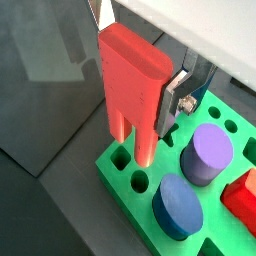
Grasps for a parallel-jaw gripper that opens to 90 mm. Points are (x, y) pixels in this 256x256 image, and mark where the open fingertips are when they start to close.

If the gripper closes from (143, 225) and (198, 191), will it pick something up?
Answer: Yes

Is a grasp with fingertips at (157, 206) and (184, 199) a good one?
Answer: No

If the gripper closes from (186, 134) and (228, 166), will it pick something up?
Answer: Yes

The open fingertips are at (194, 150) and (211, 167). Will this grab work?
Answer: No

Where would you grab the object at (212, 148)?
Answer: [[182, 136], [225, 183]]

